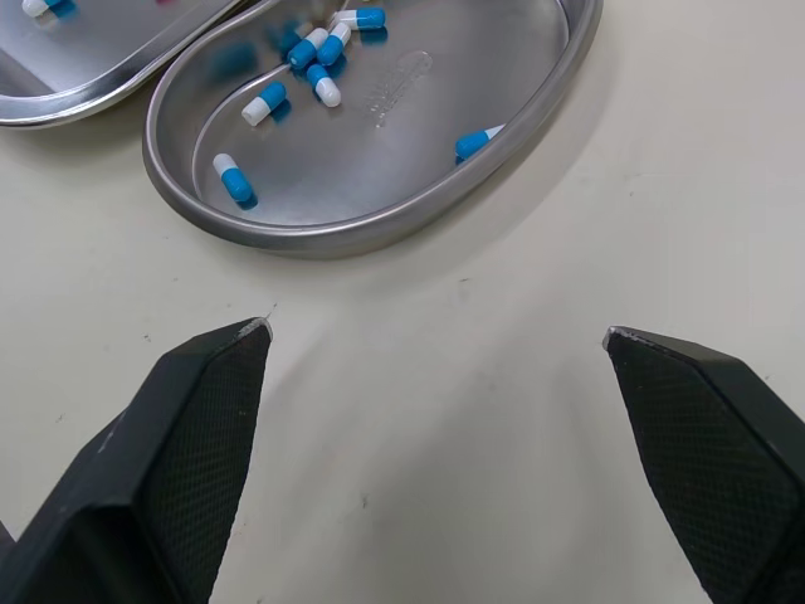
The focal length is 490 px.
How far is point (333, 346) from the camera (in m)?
0.146
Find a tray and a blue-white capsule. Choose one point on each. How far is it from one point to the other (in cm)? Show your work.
Tray: at (347, 179), depth ~ 17.1 cm
Blue-white capsule: at (333, 44), depth ~ 19.0 cm
Difference in the image plane ~ 5.8 cm
Depth difference = 19.0 - 17.1 = 1.9 cm
Distance = sqrt(difference in the image plane**2 + depth difference**2) = sqrt(5.8**2 + 1.9**2) = 6.1 cm
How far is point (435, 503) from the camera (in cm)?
12.5
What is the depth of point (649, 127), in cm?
16.7
